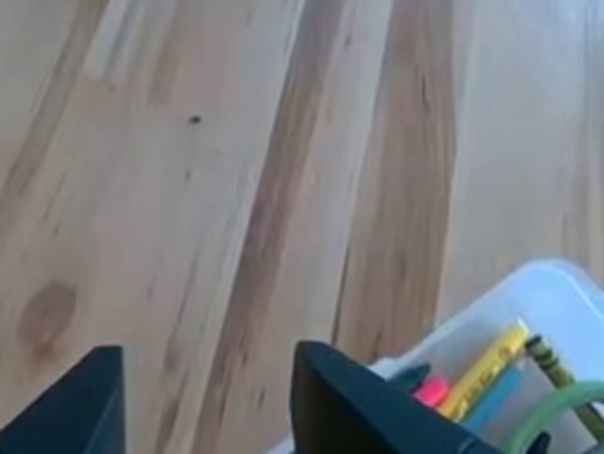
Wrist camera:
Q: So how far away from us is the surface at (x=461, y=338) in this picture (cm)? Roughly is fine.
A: Depth: 34 centimetres.
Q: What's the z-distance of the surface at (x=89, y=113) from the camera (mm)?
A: Maybe 313 millimetres.
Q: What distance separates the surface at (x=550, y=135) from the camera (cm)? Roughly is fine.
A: That's 41 centimetres.
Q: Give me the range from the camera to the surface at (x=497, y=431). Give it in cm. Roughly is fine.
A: The camera is 32 centimetres from the surface at (x=497, y=431).
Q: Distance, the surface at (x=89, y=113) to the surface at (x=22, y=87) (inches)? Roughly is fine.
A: Best guess: 1 inch.
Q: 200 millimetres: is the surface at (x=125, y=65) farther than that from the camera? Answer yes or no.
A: yes
